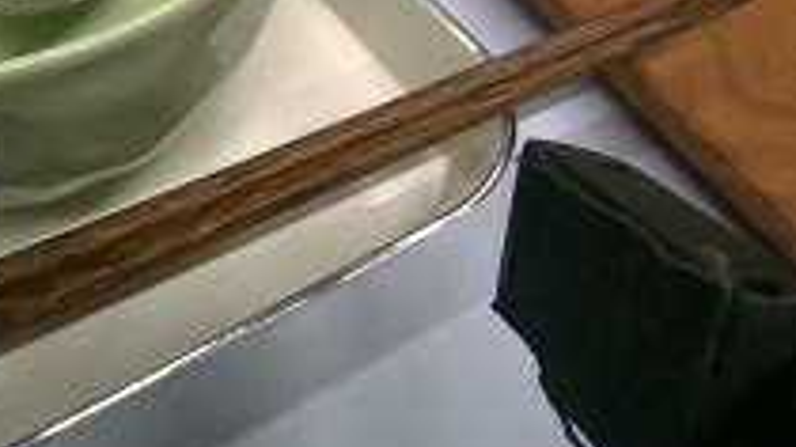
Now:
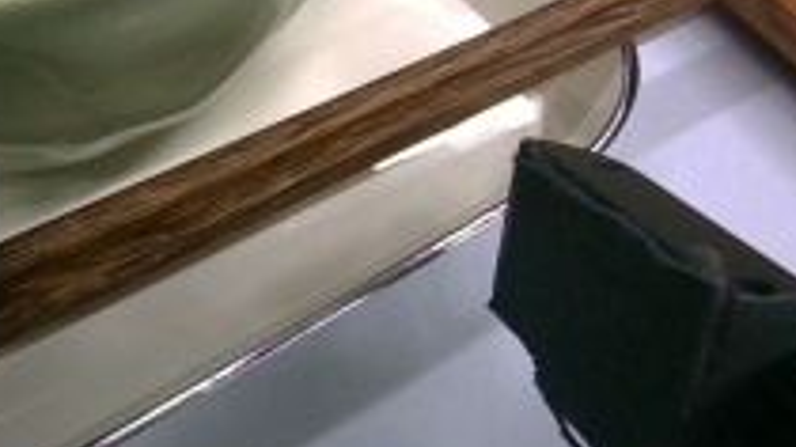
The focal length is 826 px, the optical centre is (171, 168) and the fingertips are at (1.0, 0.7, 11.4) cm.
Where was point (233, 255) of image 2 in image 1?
[162, 287]
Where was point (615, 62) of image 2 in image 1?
[496, 131]
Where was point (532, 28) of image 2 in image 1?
[427, 100]
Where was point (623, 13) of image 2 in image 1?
[501, 91]
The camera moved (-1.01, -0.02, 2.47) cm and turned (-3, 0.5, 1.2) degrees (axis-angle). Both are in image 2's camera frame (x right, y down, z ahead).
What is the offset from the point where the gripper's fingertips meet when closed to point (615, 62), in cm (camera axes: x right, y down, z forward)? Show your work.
In image 1: (496, 131)
Lens distortion: small
Without the rotation = (496, 131) rotated by (3, -0.5, -1.2) degrees = (488, 81)
Disparity in x = 488 − 615 = -127 px
Pixels from centre = 488 − 171 = 317 px
Depth = (focal length × move right − pixels from centre × move ahead) ÷ disparity = (826 × (-1.01) − 317 × 2.47) ÷ (-127) = (-834.26 − 782.99) ÷ (-127) = -1617.25 ÷ (-127) = 12.7 cm
Right of the camera = (x − centre x) × depth ÷ focal length = (615 − 171) × 12.7 ÷ 826 = 6.8 cm
Down from the camera = (y − centre y) × depth ÷ focal length = (62 − 168) × 12.7 ÷ 826 = -1.6 cm
Offset = (right, down, depth) − fingertips = (6.8, -1.6, 12.7) − (1.0, 0.7, 11.4) = (5.8, -2.3, 1.3) cm
Between the fingers? no
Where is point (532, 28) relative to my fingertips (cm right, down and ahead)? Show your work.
In image 1: (427, 100)
Lens distortion: small
Without the rotation = (427, 100) rotated by (3, -0.5, -1.2) degrees = (419, 51)
Disparity in x = 419 − 532 = -113 px
Pixels from centre = 419 − 171 = 248 px
Depth = (focal length × move right − pixels from centre × move ahead) ÷ disparity = (826 × (-1.01) − 248 × 2.47) ÷ (-113) = (-834.26 − 612.56) ÷ (-113) = -1446.82 ÷ (-113) = 12.8 cm
Right of the camera = (x − centre x) × depth ÷ focal length = (532 − 171) × 12.8 ÷ 826 = 5.6 cm
Down from the camera = (y − centre y) × depth ÷ focal length = (28 − 168) × 12.8 ÷ 826 = -2.2 cm
Offset = (right, down, depth) − fingertips = (5.6, -2.2, 12.8) − (1.0, 0.7, 11.4) = (4.6, -2.9, 1.4) cm
Between the fingers? no
